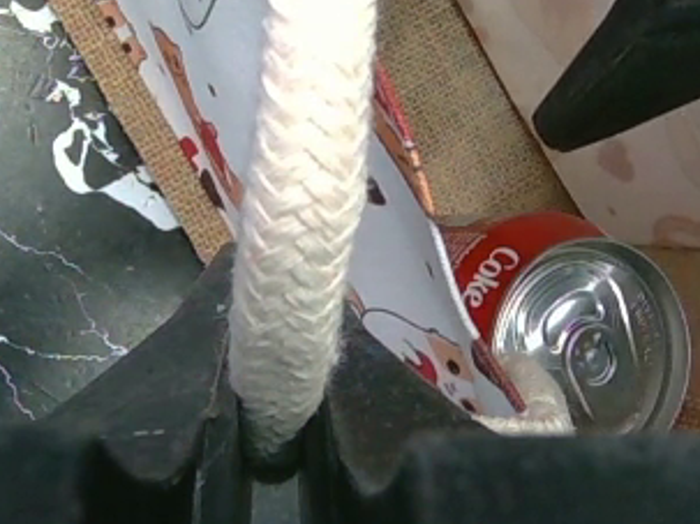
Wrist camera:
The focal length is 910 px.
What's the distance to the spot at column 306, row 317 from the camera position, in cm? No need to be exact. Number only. 8
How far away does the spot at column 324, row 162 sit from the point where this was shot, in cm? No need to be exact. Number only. 7
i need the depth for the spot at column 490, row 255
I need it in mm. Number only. 212
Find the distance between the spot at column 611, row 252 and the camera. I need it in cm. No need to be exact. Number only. 21
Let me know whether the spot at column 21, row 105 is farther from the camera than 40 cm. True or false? False
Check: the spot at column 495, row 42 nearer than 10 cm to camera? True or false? False
